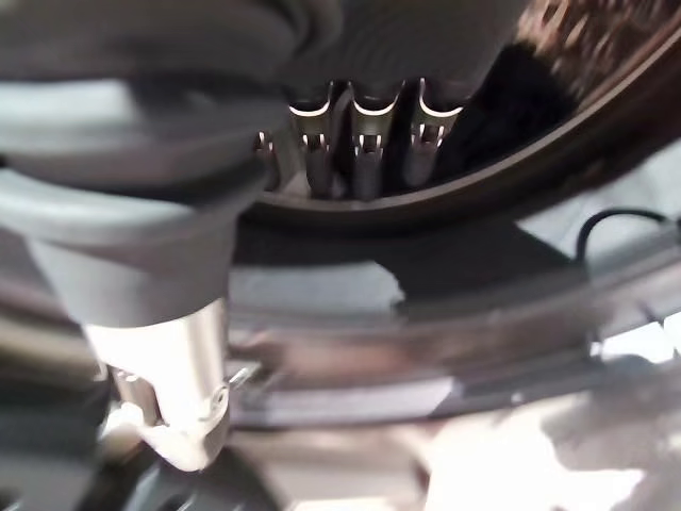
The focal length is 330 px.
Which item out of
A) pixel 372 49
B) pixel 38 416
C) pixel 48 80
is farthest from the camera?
pixel 38 416

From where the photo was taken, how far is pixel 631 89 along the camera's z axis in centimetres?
13.9

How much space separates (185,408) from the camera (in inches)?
3.32

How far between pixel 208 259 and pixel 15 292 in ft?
0.392

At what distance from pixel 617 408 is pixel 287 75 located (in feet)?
0.648

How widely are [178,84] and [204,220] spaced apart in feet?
0.063

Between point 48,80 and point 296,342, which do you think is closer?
point 48,80

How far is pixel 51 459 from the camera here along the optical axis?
13.9 centimetres

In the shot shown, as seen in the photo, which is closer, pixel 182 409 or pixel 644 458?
pixel 182 409

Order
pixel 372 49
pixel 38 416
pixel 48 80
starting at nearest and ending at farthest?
pixel 48 80, pixel 372 49, pixel 38 416

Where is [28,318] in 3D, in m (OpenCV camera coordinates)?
(-0.121, 0.019, 0.137)

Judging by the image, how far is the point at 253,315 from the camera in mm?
156

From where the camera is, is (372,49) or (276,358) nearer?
(372,49)

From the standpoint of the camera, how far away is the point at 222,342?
0.266 feet

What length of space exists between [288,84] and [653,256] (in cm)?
15.5

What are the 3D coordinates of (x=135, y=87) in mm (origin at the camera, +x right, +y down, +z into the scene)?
(-23, -22, 41)

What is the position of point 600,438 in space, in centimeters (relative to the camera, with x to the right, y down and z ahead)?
(13.4, 8.0, 16.2)

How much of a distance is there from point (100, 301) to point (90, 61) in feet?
0.125

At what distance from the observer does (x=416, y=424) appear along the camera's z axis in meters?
0.163

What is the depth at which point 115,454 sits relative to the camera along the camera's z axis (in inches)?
6.01

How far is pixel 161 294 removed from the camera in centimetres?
6.1

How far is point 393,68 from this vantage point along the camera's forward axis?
71 mm

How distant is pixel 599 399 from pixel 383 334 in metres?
0.105
